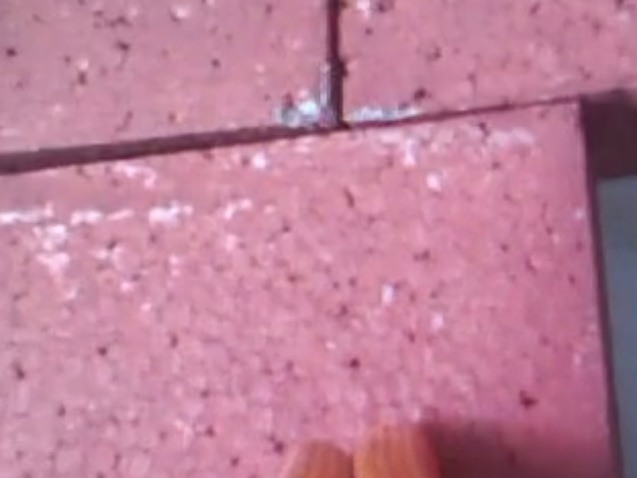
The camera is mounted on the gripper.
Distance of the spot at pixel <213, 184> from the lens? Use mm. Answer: About 139 millimetres
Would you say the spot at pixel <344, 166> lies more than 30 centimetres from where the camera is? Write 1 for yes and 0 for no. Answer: 0
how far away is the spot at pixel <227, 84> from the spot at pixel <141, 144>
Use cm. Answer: About 1.5 centimetres
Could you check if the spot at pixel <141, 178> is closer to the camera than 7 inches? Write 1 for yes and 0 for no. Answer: 1
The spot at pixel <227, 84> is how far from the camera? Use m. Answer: About 0.141 metres
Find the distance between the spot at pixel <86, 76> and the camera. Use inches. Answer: About 5.8 inches
